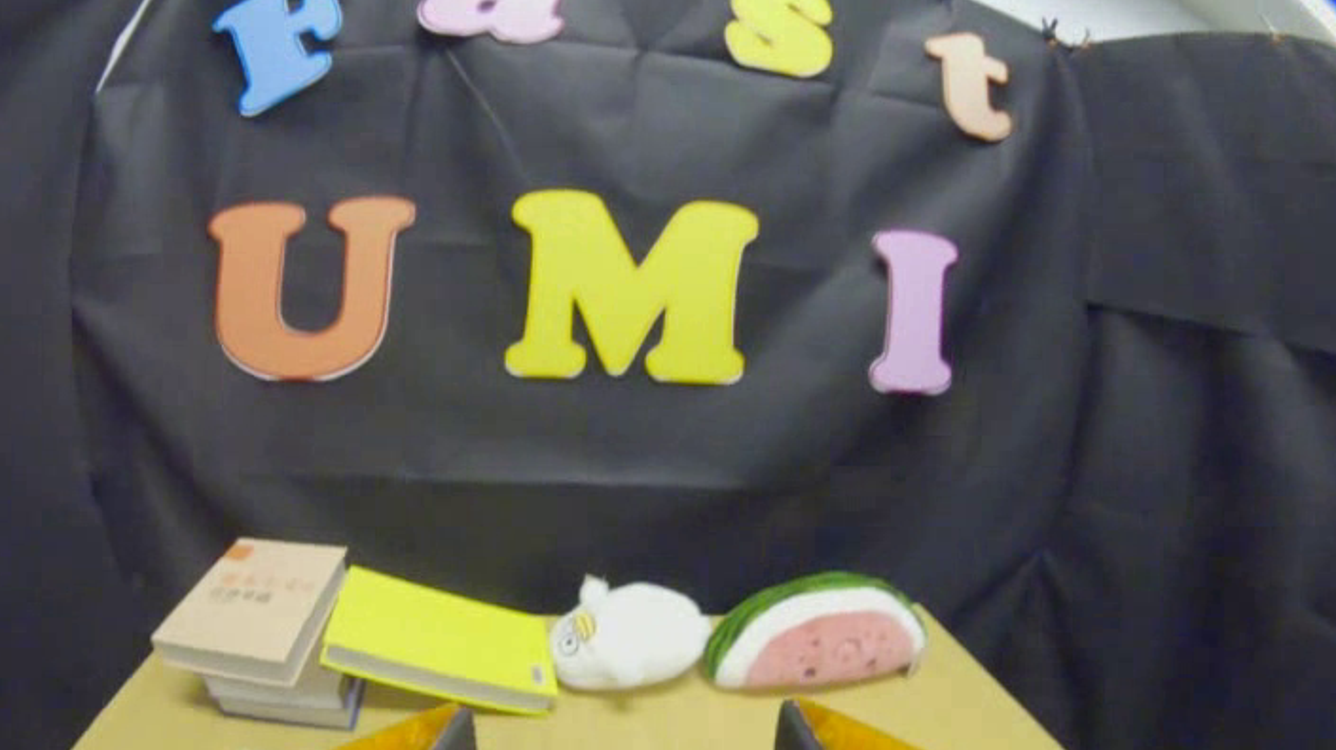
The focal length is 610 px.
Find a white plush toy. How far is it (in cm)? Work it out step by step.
Position in the image: (628, 633)
Endpoints: (550, 635), (709, 635)
Size in the image = 709 - 550 = 159 px
Physical size: about 18.7 cm
Depth = focal length * physical size / size in the image = 610 * 18.7 / 159 = 71.7 cm
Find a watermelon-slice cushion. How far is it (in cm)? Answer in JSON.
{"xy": [819, 633], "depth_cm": 66.7}
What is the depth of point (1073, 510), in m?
0.978
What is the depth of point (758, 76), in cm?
73.9
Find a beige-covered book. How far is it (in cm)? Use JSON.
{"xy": [251, 608], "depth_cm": 53.5}
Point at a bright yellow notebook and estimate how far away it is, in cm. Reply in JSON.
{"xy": [436, 639], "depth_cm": 60.9}
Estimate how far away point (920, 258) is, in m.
0.858
